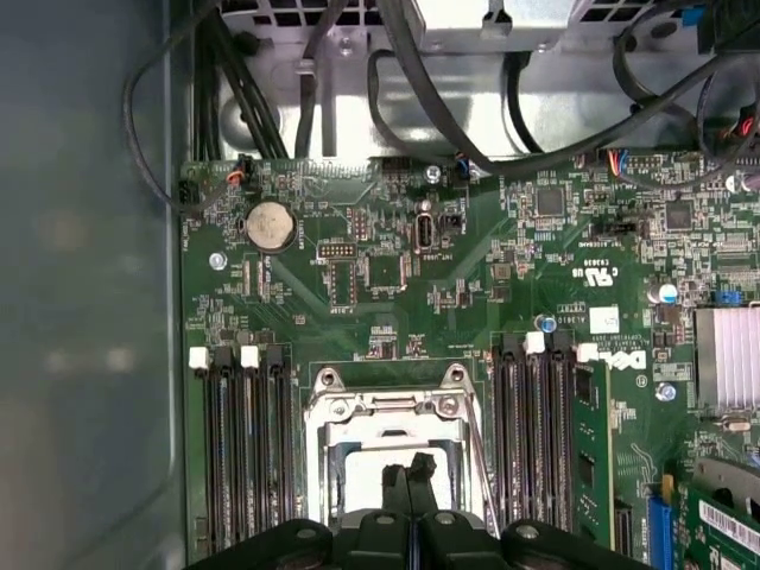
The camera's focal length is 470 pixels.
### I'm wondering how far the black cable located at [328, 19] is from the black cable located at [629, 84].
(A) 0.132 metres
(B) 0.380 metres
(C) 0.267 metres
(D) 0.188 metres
A

